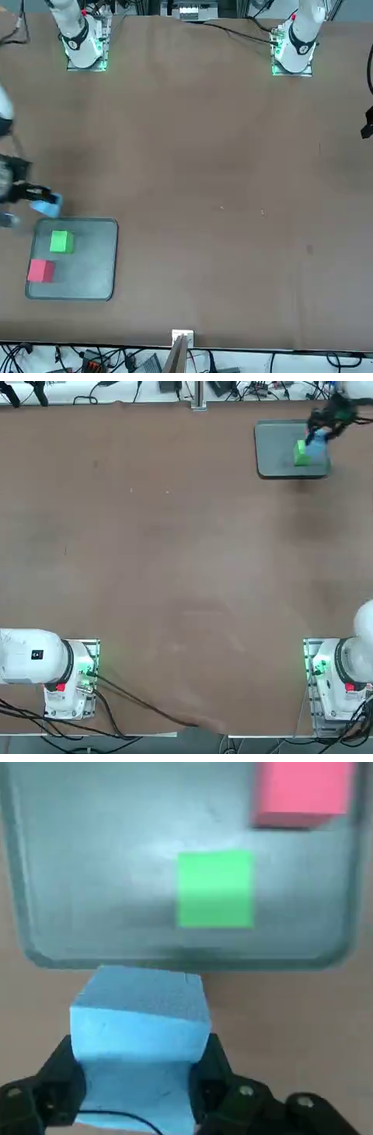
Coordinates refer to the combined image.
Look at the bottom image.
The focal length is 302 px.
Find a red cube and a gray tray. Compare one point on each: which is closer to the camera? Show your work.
Red cube: at (299, 793), depth ~ 22.3 cm
Gray tray: at (97, 863), depth ~ 31.8 cm
Depths: 22.3 < 31.8
Closer: red cube
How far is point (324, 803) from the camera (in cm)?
22.3
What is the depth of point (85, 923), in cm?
33.5
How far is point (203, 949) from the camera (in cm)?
32.2
